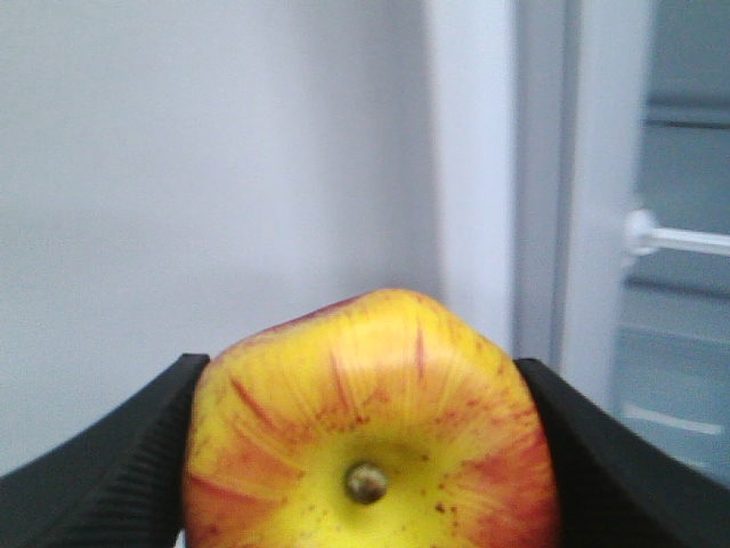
Query: Can you see whether the spot at pixel (57, 345) or the spot at pixel (316, 349) is farther from the camera?
Result: The spot at pixel (57, 345)
Query: Which sits closer to the camera, the spot at pixel (139, 497) or the spot at pixel (524, 292), in this frame?
Result: The spot at pixel (139, 497)
Query: Let me know the depth of the spot at pixel (82, 158).
Result: 0.185 meters
Query: how far between the spot at pixel (534, 325) and the spot at pixel (399, 151)
Result: 0.063 meters
Query: Depth of the spot at pixel (399, 151) from the viewer?
Result: 0.148 meters
Query: Tell me the distance from the viewpoint to the spot at pixel (534, 325).
Result: 0.160 meters
